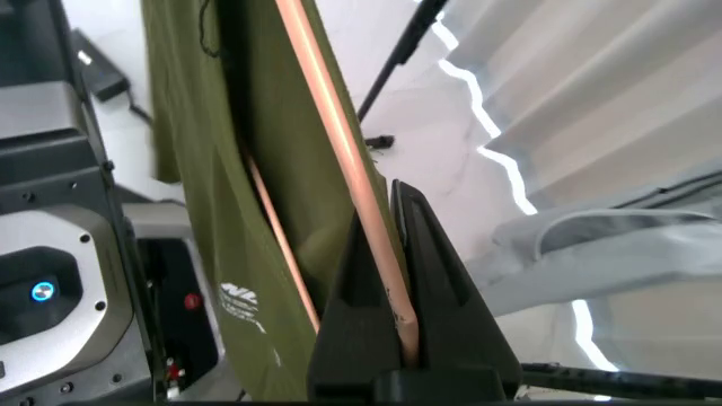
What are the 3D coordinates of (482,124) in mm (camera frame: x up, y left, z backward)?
(324, -510, -1512)

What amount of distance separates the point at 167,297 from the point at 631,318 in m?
1.412

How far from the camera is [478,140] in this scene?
1.482 metres

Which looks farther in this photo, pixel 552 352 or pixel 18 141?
pixel 552 352

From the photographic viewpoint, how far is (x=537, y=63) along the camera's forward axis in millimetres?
1266

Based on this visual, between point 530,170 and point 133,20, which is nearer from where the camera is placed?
point 133,20

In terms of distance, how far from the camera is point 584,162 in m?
1.195

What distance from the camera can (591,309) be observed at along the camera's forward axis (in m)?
1.356

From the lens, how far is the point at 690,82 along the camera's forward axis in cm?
90.1

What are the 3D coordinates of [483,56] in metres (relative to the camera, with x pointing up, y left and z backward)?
(0.588, -0.501, -1.466)

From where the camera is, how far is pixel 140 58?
110.8cm

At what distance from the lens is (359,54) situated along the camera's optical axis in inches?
55.53

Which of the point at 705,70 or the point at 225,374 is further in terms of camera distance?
the point at 705,70

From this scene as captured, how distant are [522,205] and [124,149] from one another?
1382 millimetres

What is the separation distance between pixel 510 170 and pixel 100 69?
1.429 m

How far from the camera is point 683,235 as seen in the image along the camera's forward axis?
0.371 m

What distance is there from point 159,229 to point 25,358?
1.632 feet

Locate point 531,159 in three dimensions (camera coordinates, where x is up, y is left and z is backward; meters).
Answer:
(0.166, -0.667, -1.404)

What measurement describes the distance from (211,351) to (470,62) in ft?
4.597

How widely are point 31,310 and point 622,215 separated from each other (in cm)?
61.6

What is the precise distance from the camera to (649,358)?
1.203 meters

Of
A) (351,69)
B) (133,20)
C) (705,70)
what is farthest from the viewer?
(351,69)

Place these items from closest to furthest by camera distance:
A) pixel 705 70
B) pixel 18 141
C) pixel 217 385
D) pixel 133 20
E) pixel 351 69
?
pixel 18 141, pixel 217 385, pixel 705 70, pixel 133 20, pixel 351 69
